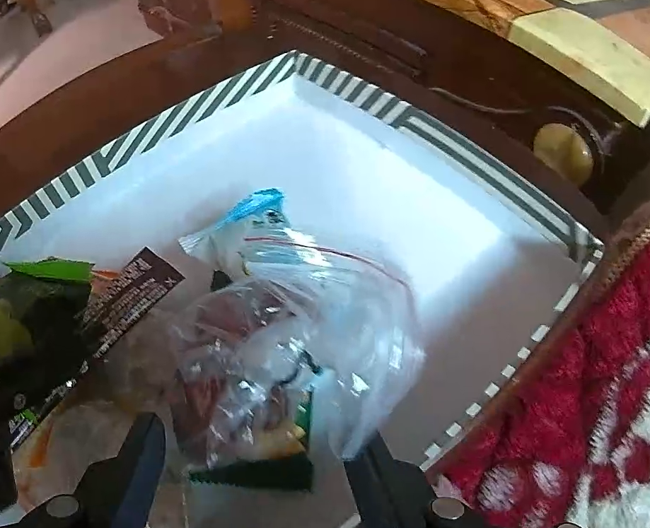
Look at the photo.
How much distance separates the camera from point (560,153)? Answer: about 43.3 centimeters
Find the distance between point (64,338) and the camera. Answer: about 13.1 centimeters
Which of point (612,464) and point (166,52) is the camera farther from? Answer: point (166,52)
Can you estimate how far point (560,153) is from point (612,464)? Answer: about 36.7 centimeters
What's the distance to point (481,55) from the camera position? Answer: about 45.7 centimeters
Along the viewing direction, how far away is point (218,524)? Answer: about 14.0 centimeters
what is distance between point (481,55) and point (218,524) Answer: about 52.5 centimeters
